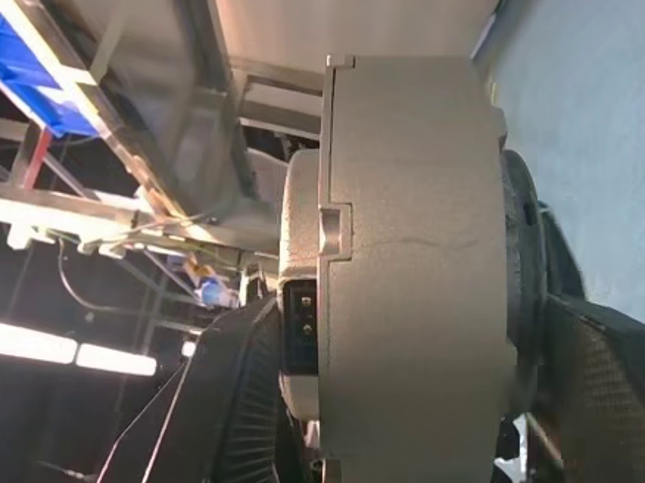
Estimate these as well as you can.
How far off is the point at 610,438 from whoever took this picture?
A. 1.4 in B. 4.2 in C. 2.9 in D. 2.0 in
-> C
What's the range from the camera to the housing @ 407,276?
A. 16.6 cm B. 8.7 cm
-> B
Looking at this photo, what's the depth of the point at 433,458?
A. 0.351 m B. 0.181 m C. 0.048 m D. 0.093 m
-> D
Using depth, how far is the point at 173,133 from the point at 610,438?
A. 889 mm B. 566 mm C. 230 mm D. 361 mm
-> A
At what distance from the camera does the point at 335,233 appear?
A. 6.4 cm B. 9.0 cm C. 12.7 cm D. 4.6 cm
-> B
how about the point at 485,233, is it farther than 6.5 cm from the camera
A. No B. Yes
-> B
